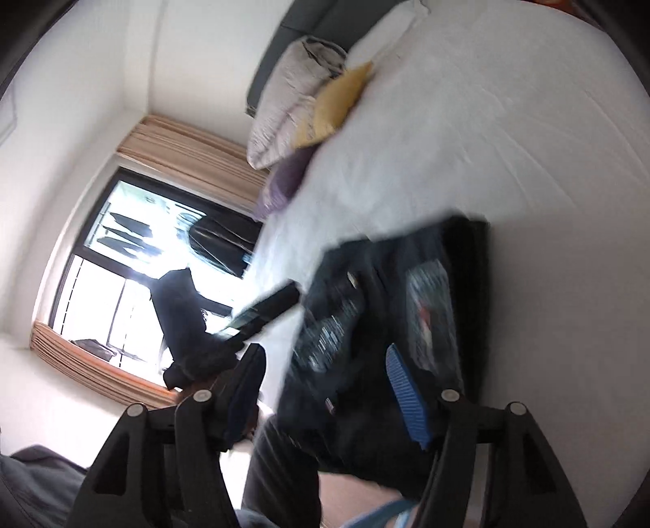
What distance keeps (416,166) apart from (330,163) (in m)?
0.509

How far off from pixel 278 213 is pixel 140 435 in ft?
4.360

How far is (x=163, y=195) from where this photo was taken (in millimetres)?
2171

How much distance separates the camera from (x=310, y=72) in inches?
41.62

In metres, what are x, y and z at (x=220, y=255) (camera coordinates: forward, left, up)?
(2.039, 0.920, 0.233)

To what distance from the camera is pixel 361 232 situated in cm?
42.2

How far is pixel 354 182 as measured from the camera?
533 millimetres

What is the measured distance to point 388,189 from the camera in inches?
15.49

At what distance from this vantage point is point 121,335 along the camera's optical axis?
2.498 metres

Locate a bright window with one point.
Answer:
[134,260]

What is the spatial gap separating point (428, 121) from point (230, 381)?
469 millimetres

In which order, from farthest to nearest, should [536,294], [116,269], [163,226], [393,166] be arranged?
[163,226] → [116,269] → [393,166] → [536,294]

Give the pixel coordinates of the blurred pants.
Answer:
[390,317]

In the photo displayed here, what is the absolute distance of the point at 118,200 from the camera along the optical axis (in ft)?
7.605

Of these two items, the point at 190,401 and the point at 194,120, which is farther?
the point at 194,120

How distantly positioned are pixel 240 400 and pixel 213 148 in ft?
9.377

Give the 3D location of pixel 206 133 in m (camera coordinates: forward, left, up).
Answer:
(2.212, 1.342, 1.681)

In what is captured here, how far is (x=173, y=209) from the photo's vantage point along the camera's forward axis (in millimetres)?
2432

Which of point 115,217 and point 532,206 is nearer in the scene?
point 532,206
